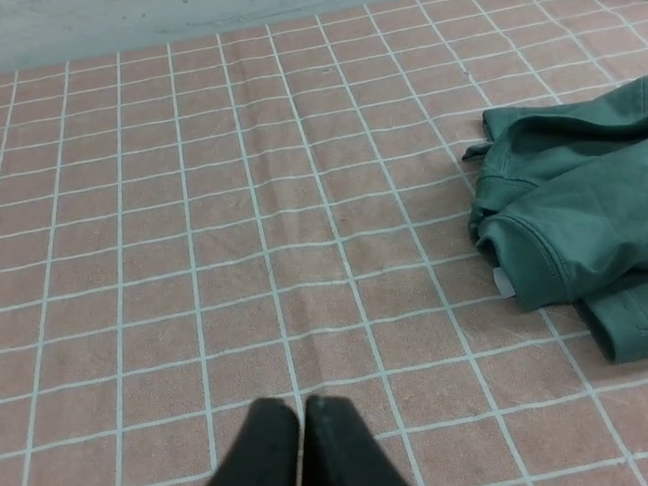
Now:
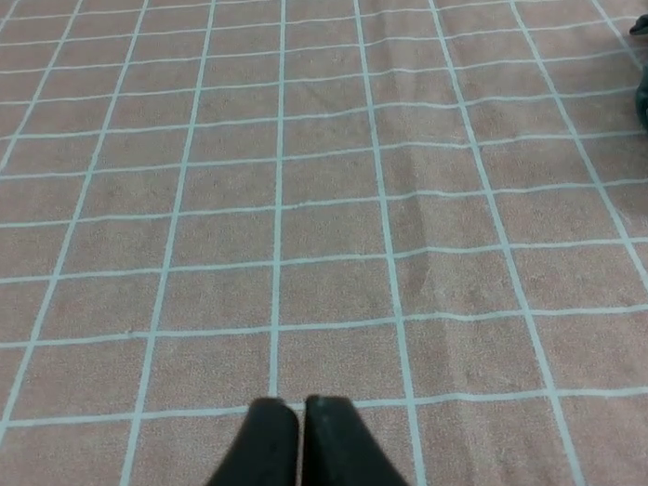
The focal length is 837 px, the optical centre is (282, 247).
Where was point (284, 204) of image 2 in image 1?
[208, 355]
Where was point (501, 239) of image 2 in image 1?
[379, 366]
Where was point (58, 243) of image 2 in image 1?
[25, 417]
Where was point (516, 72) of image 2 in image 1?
[377, 204]
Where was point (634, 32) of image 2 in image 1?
[465, 159]
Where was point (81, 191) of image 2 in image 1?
[36, 363]
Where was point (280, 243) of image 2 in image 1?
[209, 392]
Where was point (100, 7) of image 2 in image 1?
[19, 168]
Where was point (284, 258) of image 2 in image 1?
[214, 406]
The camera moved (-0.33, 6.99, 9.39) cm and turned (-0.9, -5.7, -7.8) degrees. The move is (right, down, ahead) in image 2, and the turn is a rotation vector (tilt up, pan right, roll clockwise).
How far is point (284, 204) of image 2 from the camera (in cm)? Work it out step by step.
Match in image 1: (208, 355)
Lens distortion: small
Corrected for the turn = (208, 355) rotated by (0.9, 5.7, 7.8) degrees = (278, 336)
Disparity in y = 336 - 204 = 132 px
Pixels from centre = 336 - 247 = 89 px
Depth = (focal length * move down - pixels from centre * move ahead) / disparity = (837 * 6.99 - 89 * 9.39) / 132 = (5850.63 - 835.71) / 132 = 5014.92 / 132 = 38.0 cm
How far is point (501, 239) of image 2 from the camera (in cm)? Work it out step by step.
Match in image 1: (379, 366)
Lens distortion: small
Corrected for the turn = (379, 366) rotated by (0.9, 5.7, 7.8) degrees = (448, 372)
Disparity in y = 372 - 239 = 133 px
Pixels from centre = 372 - 247 = 125 px
Depth = (focal length * move down - pixels from centre * move ahead) / disparity = (837 * 6.99 - 125 * 9.39) / 133 = (5850.63 - 1173.75) / 133 = 4676.88 / 133 = 35.2 cm
